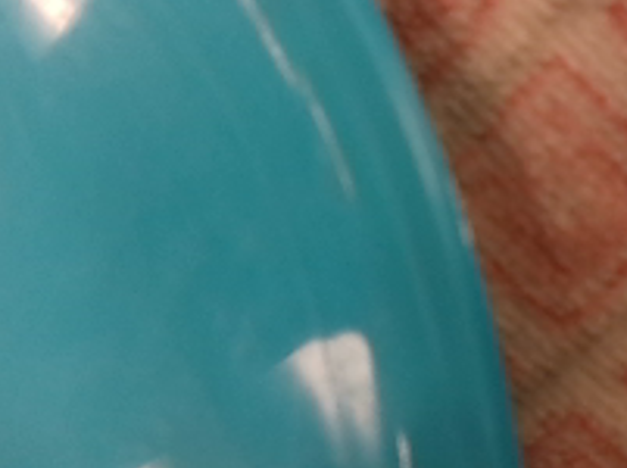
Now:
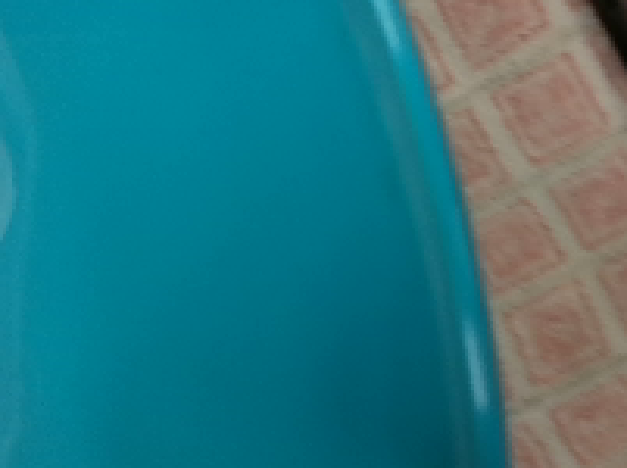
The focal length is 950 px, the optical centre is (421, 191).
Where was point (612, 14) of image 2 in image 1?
out of view
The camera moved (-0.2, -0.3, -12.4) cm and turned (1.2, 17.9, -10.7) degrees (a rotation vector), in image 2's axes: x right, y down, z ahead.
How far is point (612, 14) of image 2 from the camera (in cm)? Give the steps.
Same point in image 1: out of view, so can't triangulate
Depth by eye ≈ 19.7 cm
